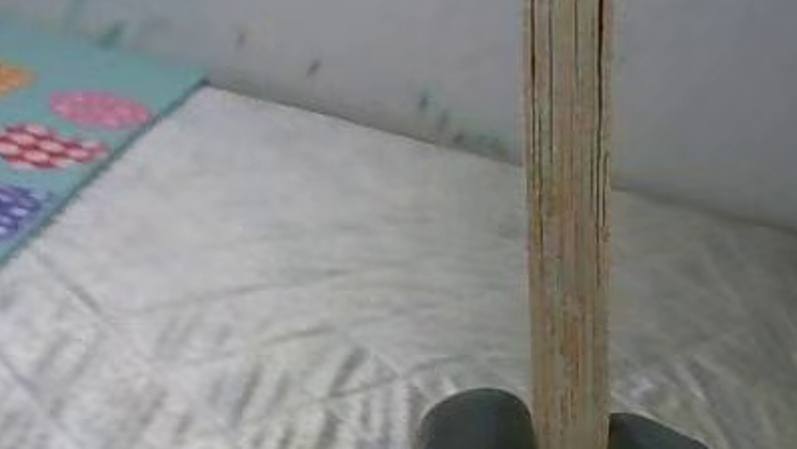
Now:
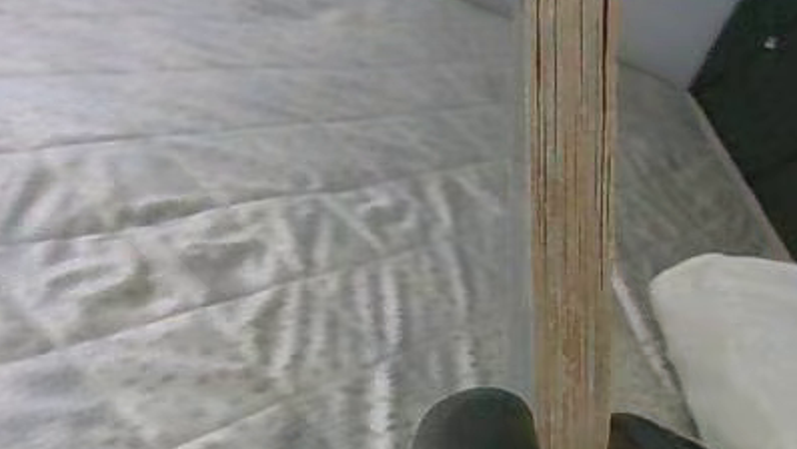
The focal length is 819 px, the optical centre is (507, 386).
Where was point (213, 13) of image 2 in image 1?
[476, 244]
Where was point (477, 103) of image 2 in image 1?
[689, 287]
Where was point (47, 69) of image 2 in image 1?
[387, 311]
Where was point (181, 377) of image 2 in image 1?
out of view
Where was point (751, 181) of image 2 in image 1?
out of view
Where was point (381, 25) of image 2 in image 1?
hidden
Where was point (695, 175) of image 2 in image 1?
out of view
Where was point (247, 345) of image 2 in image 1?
out of view
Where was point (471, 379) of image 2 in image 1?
out of view
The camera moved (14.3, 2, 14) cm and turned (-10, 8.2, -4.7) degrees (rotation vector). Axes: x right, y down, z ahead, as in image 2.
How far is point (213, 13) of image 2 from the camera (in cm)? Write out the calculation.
Same point in image 1: (476, 244)
Lens distortion: small
Without the rotation = (476, 244) rotated by (10, -8.2, 4.7) degrees = (371, 80)
Shift in x = 371 - 213 = 158 px
Pixels from centre = 371 - 507 = -136 px
Depth = (focal length × move right - pixels from centre × move ahead) / shift = (819 × 14.3 - (-136) × 14) / 158 = (11711.7 - (-1904)) / 158 = 13615.7 / 158 = 86.2 cm
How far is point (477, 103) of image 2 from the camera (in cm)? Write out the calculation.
Same point in image 1: (689, 287)
Lens distortion: small
Without the rotation = (689, 287) rotated by (10, -8.2, 4.7) degrees = (587, 152)
Shift in x = 587 - 477 = 110 px
Pixels from centre = 587 - 507 = 80 px
Depth = (focal length × move right - pixels from centre × move ahead) / shift = (819 × 14.3 - 80 × 14) / 110 = (11711.7 - 1120) / 110 = 10591.7 / 110 = 96.3 cm
